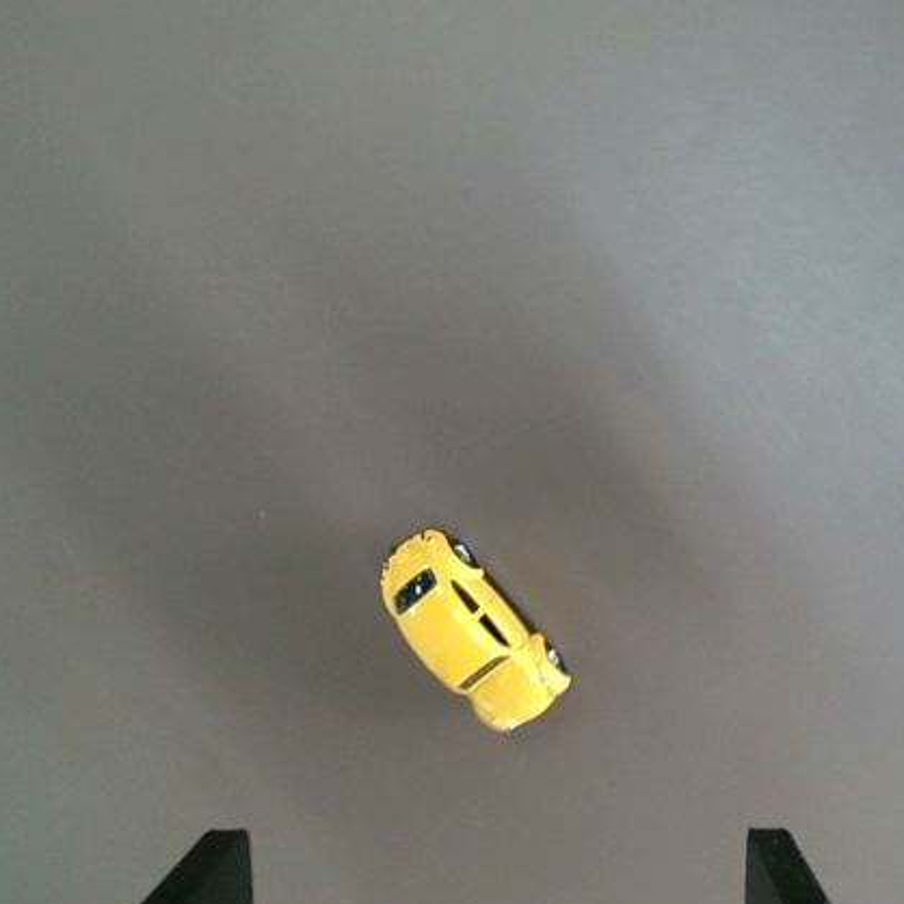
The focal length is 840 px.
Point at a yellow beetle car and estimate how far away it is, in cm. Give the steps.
Position in the image: (457, 621)
Opposite edges: (395, 547), (539, 714)
Span in the image = √((539 - 395)² + (714 - 547)²) = 221 px
Actual span ≈ 10.6 cm
Distance = focal length × actual span / span in the image = 840 × 10.6 / 221 = 40.3 cm
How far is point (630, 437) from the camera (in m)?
0.39
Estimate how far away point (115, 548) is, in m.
0.45
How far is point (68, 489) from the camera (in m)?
0.44
